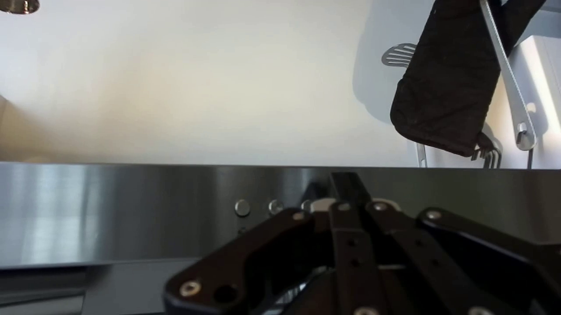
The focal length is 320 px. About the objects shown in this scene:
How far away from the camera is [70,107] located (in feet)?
2.104

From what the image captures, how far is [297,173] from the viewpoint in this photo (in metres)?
0.186

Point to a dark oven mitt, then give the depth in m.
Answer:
(447, 79), 0.522 m

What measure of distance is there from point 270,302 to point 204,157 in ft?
1.924

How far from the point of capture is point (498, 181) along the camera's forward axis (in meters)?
0.215

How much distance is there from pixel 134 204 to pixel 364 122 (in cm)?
65.2

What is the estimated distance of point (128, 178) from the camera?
167 mm

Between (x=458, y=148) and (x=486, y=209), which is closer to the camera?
(x=486, y=209)

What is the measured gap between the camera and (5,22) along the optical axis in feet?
2.137

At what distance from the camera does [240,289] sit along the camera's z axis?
0.087 metres

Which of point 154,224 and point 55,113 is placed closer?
point 154,224

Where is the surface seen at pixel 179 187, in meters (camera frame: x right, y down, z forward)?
(-0.055, 0.016, 0.171)

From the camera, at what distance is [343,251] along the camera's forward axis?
94 millimetres

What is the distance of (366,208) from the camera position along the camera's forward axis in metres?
0.128

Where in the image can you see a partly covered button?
(306, 205)

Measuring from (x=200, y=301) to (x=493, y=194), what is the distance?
0.673ft

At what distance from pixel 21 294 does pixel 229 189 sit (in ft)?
0.463

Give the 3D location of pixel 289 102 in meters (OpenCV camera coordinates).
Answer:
(0.014, -0.128, 0.726)
